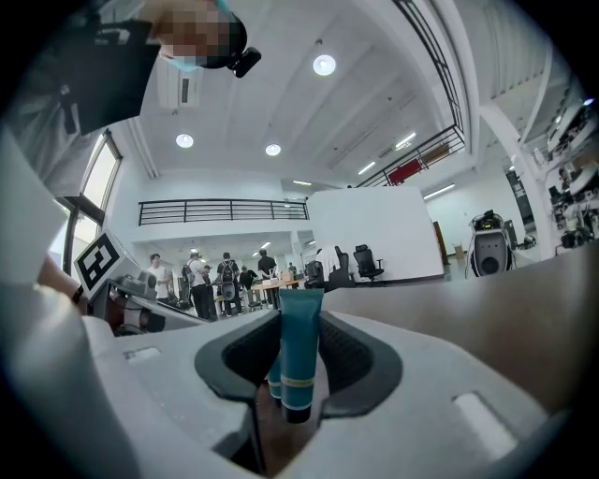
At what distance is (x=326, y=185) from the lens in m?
7.183

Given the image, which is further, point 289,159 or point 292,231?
point 289,159

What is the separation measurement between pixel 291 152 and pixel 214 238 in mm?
4769

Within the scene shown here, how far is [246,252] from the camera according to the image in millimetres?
6487

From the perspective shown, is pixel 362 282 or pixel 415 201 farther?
pixel 362 282

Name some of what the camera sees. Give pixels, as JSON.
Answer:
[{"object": "smooth teal plastic tube", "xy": [299, 360]}]

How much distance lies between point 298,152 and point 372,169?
4391mm

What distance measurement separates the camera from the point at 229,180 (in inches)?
186.50

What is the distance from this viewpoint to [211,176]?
4434 mm

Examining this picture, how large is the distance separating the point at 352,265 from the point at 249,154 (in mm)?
5781

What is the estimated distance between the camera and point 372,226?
3379 millimetres

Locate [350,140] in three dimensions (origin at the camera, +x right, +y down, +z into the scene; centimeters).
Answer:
(223.7, -448.8, 534.8)

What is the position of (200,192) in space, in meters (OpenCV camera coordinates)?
(-3.422, -1.661, 4.095)

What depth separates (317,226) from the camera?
510.8 cm

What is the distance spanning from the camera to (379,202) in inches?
125.42

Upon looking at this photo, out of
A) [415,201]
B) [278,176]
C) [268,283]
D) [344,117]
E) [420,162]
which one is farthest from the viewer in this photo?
[278,176]

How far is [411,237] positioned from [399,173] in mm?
2706

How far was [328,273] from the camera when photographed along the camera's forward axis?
2143 mm
